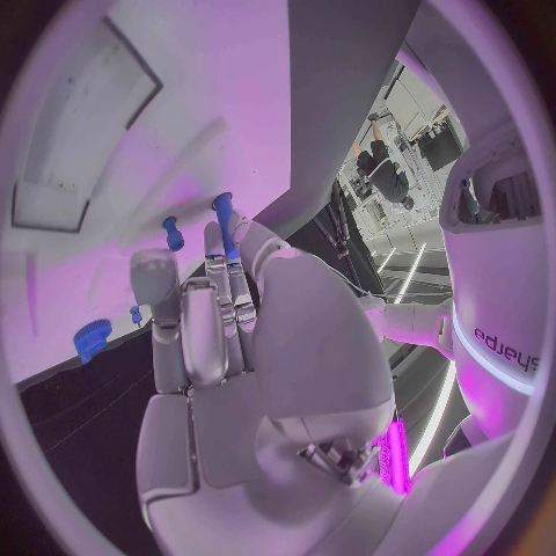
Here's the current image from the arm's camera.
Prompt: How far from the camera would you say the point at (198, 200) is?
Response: 11.5 centimetres

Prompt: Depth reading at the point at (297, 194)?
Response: 27.5 centimetres

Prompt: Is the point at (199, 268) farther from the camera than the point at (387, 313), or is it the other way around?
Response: The point at (387, 313)

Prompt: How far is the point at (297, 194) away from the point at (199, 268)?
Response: 20.9 centimetres

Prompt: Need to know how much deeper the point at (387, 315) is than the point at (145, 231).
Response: 28.3 centimetres

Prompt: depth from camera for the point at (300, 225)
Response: 59.7 centimetres

